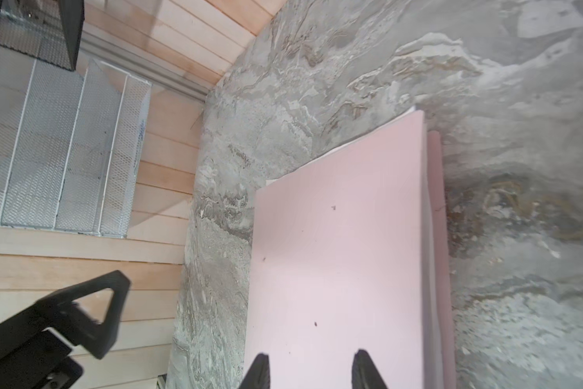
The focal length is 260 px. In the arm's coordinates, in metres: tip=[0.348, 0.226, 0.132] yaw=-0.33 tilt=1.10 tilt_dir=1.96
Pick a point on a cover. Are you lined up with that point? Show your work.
Cover: pixel (337, 271)
Going straight down, the gripper lands at: (445, 337)
Gap right in the image ≈ -0.063 m
Gap up in the image ≈ 0.040 m
Image right, in the arm's axes = (cos(yaw), sin(yaw)) = (cos(-0.33), sin(-0.33)) = (0.946, -0.324)
Image up, in the arm's axes = (-sin(yaw), cos(yaw)) = (0.324, 0.946)
Move = gap right · image right + gap up · image up = -0.063 · (0.946, -0.324) + 0.040 · (0.324, 0.946) = (-0.047, 0.058) m
New position = tip + move = (0.348, 0.226) + (-0.047, 0.058) = (0.301, 0.284) m
Length of the move = √((-0.047)² + 0.058²) = 0.075 m
Lined up (within 0.02 m)? 0.075 ≥ 0.02, so no
